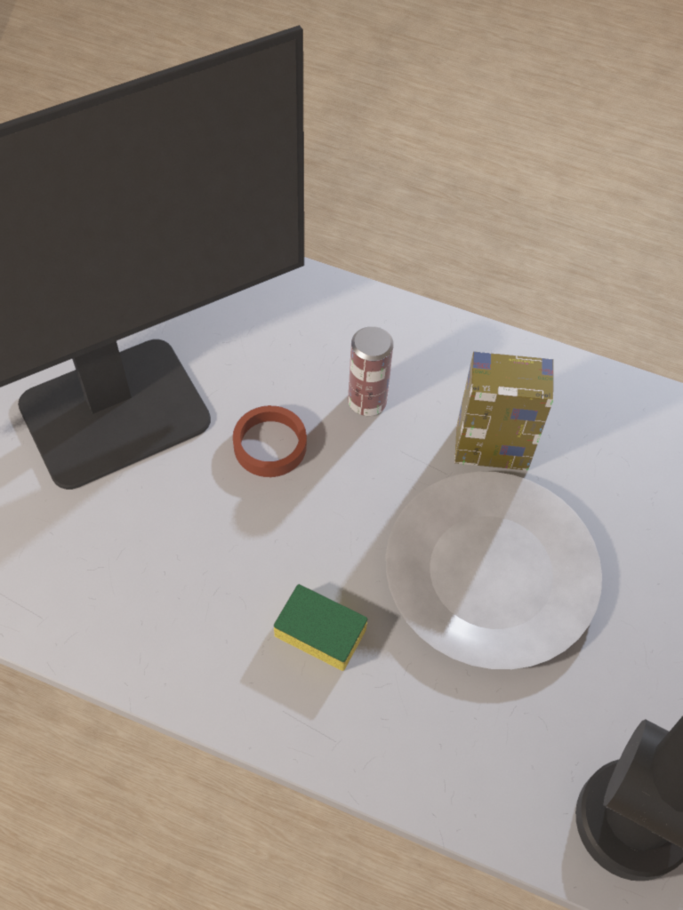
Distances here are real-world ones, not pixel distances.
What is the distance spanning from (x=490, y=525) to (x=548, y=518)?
73mm

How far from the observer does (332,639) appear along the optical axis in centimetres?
119.1

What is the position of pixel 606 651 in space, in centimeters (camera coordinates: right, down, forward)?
(31.3, 23.3, 122.9)

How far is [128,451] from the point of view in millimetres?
1342

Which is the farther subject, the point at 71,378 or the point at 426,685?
the point at 71,378

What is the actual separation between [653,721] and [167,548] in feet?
2.000

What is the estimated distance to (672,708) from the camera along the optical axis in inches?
47.09

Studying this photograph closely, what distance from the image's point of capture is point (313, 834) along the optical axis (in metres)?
1.959

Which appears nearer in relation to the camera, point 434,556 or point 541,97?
point 434,556

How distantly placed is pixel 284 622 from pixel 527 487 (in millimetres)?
360

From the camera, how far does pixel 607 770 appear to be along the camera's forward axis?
112.3 centimetres

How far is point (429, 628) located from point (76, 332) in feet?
1.770

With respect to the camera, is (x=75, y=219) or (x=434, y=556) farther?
(x=434, y=556)

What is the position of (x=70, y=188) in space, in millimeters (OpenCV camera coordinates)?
(-272, -267, 1041)

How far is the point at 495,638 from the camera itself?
4.021ft

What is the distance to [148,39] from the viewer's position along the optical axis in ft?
10.230

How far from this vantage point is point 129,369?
140.8cm

